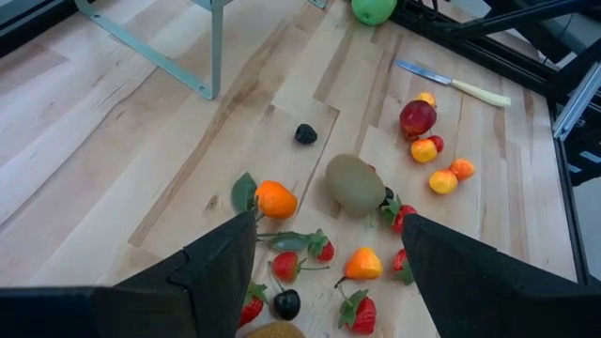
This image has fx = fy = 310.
| the orange fruit @ (275, 199) depth estimate | 0.286 m |
| the brown kiwi @ (355, 181) axial distance ahead of gripper | 0.201 m |
| the orange fruit @ (275, 199) lateral displacement from the jaws | left 0.037 m |
| the brown kiwi @ (355, 181) side relative to gripper (left/right) | right |
